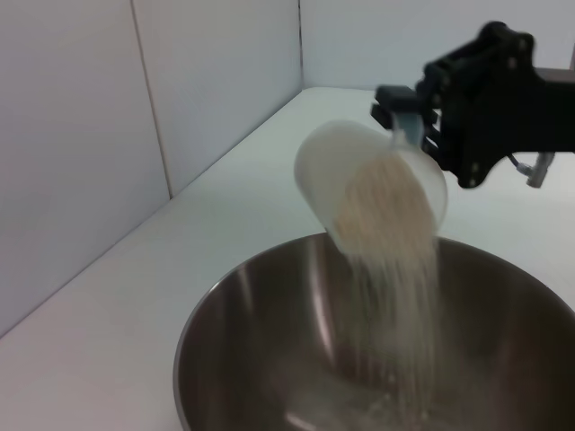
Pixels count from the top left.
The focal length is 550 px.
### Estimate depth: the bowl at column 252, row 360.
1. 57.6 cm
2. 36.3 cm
2

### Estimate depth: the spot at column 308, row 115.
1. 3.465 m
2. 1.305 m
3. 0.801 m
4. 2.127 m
3

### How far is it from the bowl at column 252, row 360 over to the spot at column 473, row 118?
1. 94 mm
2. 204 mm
2

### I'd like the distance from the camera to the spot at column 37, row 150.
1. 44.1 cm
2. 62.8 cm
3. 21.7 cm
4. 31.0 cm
1

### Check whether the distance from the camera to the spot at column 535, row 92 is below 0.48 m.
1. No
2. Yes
2

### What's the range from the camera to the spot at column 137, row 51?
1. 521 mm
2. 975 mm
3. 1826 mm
1

